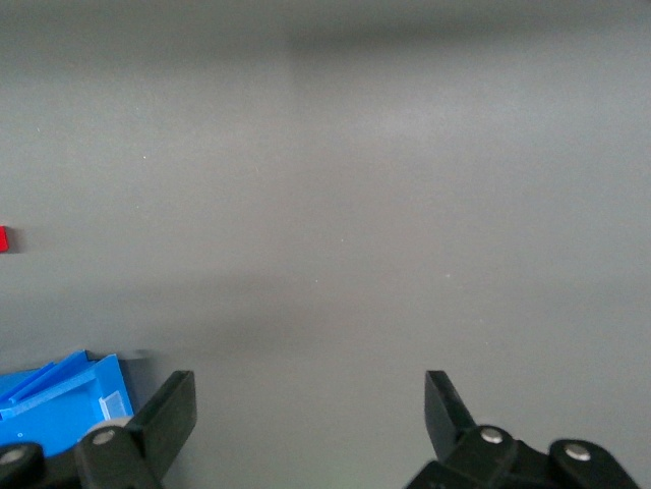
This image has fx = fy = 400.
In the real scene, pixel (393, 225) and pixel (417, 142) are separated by 4.6 in, point to point.
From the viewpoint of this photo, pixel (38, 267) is 22.6 in away.
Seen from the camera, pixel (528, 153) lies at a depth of 21.0 in.
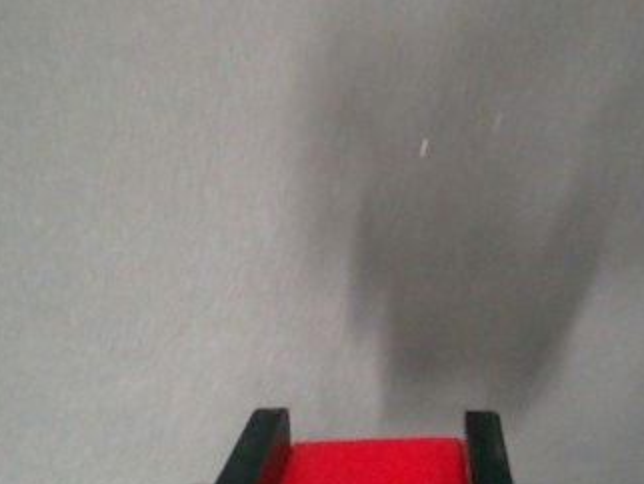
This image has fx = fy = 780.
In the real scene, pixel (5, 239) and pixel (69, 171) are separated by 1.0 in, point to point.
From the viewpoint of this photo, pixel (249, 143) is 7.5 in away.
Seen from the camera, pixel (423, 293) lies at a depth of 7.6 in.
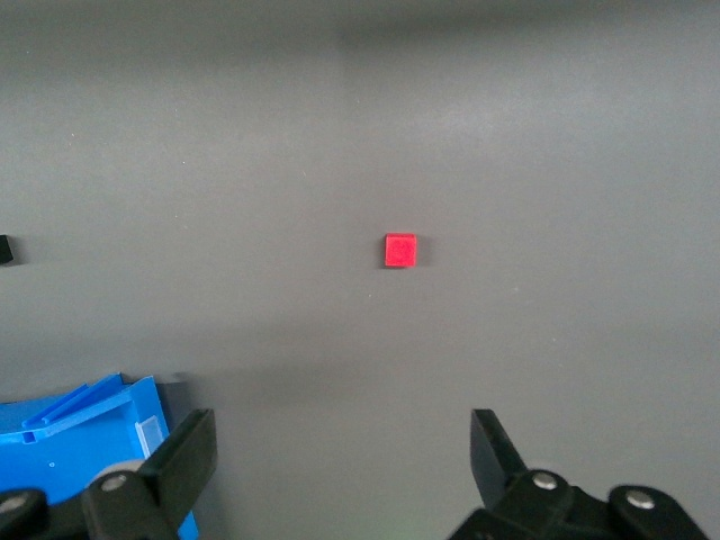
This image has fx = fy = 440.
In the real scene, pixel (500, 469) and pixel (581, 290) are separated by 20.1 in, point to point.
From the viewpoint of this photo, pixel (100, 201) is 22.4 in away.
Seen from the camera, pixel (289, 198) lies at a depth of 21.9 in.
